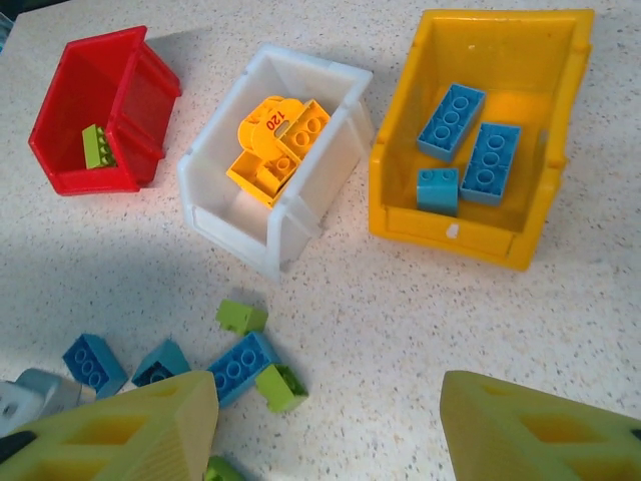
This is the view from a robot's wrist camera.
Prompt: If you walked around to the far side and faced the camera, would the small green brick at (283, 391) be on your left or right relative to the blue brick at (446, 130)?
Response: Right.

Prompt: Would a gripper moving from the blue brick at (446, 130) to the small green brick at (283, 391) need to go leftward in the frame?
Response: Yes.

